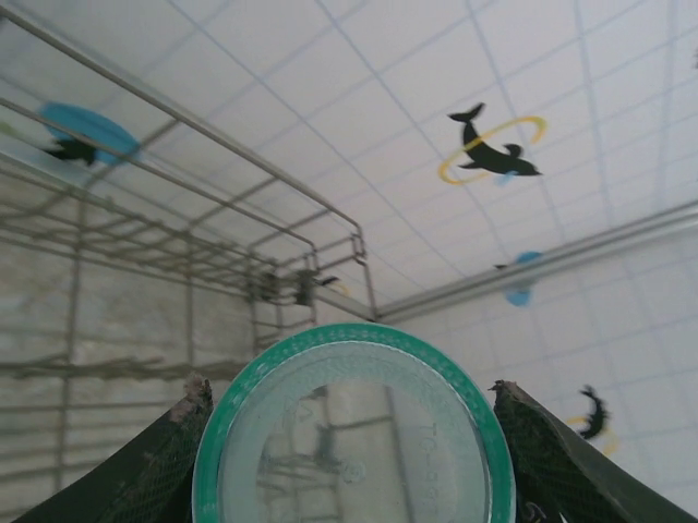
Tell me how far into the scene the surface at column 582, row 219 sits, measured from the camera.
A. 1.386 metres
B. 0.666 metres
B

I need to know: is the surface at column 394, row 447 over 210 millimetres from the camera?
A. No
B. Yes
A

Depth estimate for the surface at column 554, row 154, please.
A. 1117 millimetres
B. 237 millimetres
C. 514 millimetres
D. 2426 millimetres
C

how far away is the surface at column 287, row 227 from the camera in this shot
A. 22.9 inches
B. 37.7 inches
A

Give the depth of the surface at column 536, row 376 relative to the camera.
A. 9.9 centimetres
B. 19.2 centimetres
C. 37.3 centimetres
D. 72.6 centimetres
D

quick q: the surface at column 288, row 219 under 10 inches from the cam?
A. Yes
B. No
B

